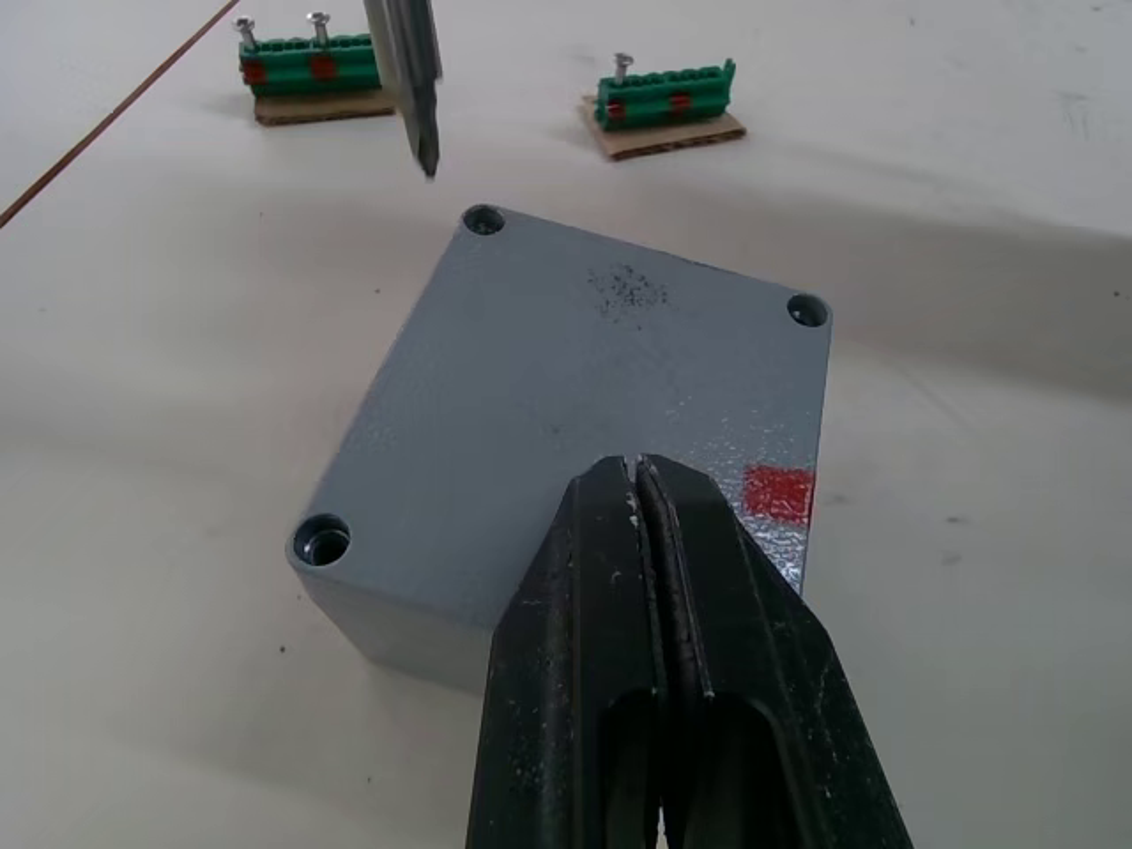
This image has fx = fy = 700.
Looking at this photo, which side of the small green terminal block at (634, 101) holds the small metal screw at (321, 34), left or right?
left
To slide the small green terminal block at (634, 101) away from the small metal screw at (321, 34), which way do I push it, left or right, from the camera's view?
right
